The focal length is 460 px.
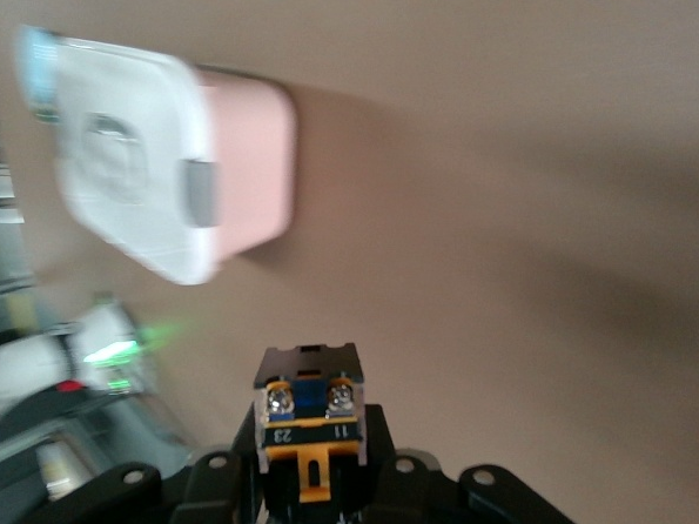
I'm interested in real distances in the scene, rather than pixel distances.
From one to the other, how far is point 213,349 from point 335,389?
2.372 ft

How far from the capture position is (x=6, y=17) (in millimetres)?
974

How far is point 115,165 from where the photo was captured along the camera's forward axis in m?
0.518

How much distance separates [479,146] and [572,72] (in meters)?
0.090

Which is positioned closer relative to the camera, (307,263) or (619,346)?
(619,346)

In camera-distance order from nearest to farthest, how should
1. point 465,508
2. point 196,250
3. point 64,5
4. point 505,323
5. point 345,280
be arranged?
point 465,508 < point 505,323 < point 196,250 < point 345,280 < point 64,5

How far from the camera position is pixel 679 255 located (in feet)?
1.073

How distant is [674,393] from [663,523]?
128 mm

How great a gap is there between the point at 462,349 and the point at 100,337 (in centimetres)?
75.4

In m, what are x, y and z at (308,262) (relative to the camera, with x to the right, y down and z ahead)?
(-0.052, 0.001, 0.580)

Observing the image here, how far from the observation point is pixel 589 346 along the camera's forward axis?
1.269 feet

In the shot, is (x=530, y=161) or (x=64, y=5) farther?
(x=64, y=5)

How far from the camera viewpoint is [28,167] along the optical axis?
1.159m

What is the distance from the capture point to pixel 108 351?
0.903m

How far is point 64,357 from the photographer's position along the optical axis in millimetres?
862

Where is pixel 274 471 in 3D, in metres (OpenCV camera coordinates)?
(-0.020, 0.055, 0.118)

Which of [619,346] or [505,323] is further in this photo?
[505,323]

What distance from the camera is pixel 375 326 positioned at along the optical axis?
0.538 metres

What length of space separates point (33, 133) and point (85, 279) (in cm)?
36.3

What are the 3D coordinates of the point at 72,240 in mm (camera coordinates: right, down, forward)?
(-671, -52, 1094)

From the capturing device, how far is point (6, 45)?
1.023 meters

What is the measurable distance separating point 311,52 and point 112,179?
0.274m

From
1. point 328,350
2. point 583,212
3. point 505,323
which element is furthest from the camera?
point 505,323
